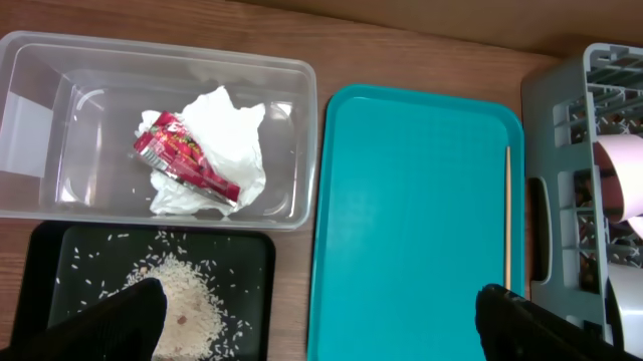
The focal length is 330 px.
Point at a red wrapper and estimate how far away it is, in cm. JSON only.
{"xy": [182, 161], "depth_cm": 38.0}
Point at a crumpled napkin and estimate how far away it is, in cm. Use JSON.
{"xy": [226, 141], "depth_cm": 42.0}
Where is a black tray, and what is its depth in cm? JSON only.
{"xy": [50, 262], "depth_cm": 38.2}
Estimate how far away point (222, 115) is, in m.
0.418
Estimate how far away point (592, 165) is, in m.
0.402
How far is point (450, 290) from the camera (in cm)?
45.9
